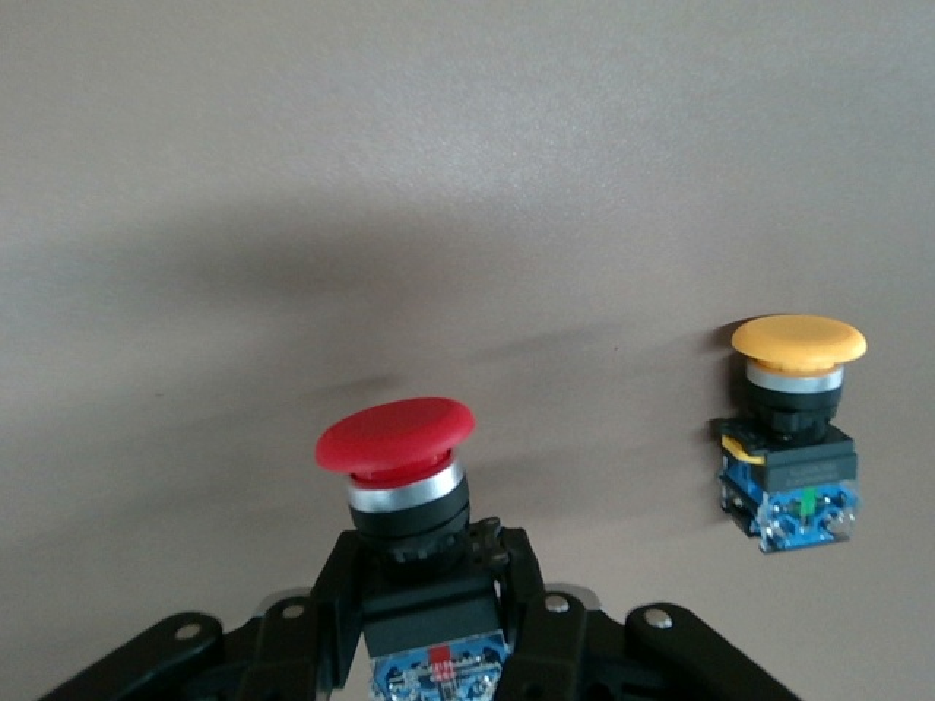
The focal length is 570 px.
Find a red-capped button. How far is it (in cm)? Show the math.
Position in the image: (395, 444)
Endpoints: (318, 461), (473, 427)
Apparent span = sqrt((473 - 318)^2 + (461 - 427)^2) = 159 px
Physical span: about 3.9 cm
Depth = focal length * physical span / apparent span = 570 * 3.9 / 159 = 14.0 cm
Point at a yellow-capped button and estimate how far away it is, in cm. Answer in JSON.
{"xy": [796, 343], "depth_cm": 17.4}
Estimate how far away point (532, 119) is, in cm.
17.3
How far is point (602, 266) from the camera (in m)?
0.187
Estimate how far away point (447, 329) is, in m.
0.187
